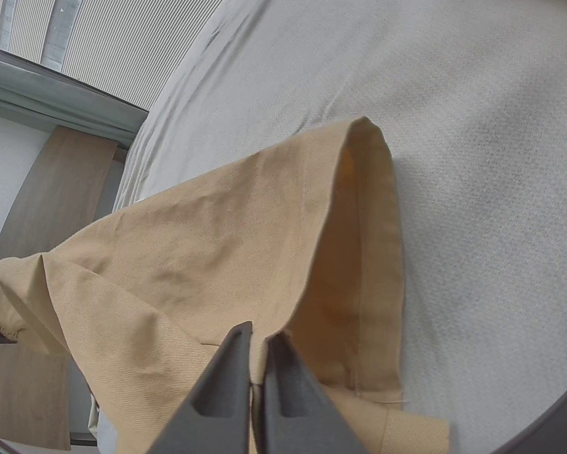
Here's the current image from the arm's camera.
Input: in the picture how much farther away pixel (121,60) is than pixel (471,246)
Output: 29.9 inches.
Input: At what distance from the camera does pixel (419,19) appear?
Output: 3.9 inches.
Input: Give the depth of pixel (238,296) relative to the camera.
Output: 5.4 inches.
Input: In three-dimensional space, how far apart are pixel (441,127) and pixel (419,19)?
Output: 3.1 inches.
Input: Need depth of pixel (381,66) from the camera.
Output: 4.6 inches.
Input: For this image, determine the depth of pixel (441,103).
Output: 3.6 inches.
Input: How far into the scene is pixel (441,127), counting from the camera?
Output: 3.6 inches.
